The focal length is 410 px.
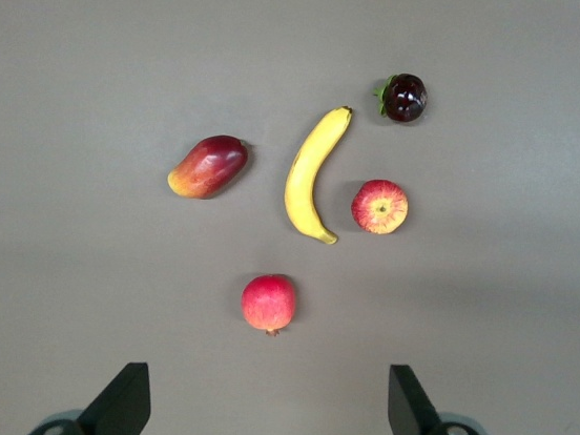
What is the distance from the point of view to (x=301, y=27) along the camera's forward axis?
57.9cm

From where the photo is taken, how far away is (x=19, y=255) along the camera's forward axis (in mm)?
664

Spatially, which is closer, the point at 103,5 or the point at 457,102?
the point at 457,102

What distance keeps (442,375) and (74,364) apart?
596 mm

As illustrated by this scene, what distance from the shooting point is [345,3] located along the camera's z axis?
57.0cm

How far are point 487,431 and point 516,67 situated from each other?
0.530 metres

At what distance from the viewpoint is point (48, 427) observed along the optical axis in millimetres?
105

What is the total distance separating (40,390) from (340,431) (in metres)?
0.511

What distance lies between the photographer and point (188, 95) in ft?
1.989

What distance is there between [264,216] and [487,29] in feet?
1.312

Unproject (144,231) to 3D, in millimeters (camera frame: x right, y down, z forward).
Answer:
(-226, 22, 635)

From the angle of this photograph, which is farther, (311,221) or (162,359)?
(162,359)

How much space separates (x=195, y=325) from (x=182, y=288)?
2.46 inches

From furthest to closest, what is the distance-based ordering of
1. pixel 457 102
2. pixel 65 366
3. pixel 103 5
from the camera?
1. pixel 65 366
2. pixel 103 5
3. pixel 457 102

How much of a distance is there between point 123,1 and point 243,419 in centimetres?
66.6

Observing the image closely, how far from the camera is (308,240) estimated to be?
1.990ft

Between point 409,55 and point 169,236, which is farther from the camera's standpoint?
point 169,236

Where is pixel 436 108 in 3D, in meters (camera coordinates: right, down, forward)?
(0.204, -0.151, 0.568)

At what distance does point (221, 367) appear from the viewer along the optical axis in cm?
64.2

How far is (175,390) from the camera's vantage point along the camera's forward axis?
0.655 m

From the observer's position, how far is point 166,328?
0.646 m

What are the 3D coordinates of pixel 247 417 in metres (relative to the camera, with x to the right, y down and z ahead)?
(-0.068, 0.323, 0.645)

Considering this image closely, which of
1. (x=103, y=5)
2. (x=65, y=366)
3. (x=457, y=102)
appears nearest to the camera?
(x=457, y=102)
